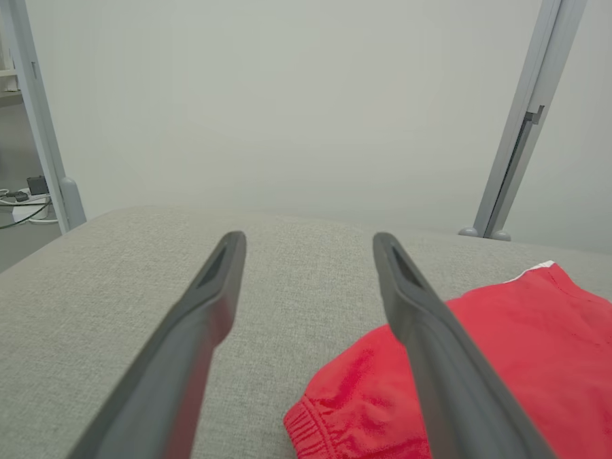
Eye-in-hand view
what is distance of the elastic waistband at 320,426 to the camera Answer: 180 mm from the camera.
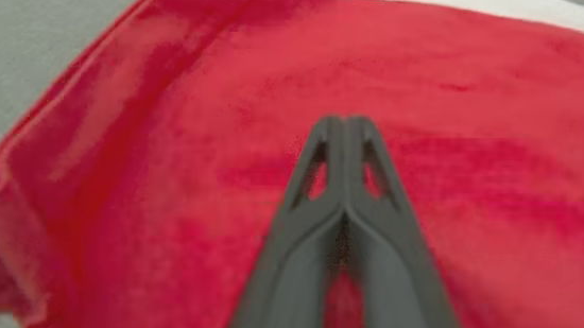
what is distance of the point at 440,47 to the camera Answer: 130 mm from the camera.
